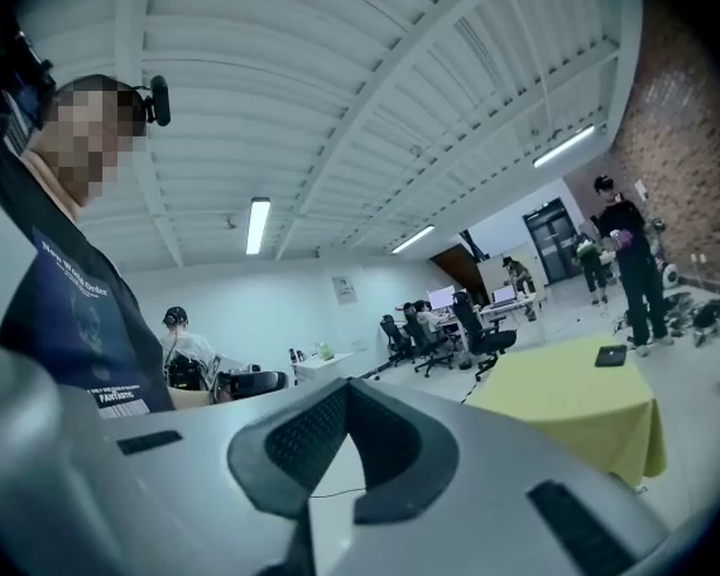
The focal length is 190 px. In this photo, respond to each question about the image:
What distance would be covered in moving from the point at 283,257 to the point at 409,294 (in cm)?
339.1

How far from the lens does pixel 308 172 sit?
6.571ft

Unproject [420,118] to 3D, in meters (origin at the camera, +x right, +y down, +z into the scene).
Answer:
(0.662, -1.793, 1.605)

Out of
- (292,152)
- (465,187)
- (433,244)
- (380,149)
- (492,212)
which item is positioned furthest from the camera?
(433,244)

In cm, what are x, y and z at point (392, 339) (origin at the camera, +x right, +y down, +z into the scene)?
(71.9, 112.9, 413.9)

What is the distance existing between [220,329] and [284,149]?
276.0 cm

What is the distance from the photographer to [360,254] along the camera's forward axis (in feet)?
15.252

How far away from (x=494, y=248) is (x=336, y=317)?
253.53 inches

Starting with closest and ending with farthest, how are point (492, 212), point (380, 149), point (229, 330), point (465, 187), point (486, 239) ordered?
point (380, 149)
point (229, 330)
point (465, 187)
point (492, 212)
point (486, 239)

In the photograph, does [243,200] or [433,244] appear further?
[433,244]

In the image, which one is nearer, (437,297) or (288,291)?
(288,291)

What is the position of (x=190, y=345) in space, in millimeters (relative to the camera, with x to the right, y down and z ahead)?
(-1338, 458, 1156)

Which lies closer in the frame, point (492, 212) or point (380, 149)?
point (380, 149)

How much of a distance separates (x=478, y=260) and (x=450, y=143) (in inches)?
193.25

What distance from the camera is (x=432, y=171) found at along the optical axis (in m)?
2.433

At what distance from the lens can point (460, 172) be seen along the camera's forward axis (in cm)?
271.4

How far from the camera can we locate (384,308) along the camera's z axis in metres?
4.536

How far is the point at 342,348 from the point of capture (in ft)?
11.942

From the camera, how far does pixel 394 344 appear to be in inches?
162.04

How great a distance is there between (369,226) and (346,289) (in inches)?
55.16

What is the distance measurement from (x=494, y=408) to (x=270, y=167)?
254.5cm

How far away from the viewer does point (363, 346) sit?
3898 mm

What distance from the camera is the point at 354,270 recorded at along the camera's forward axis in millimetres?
4370
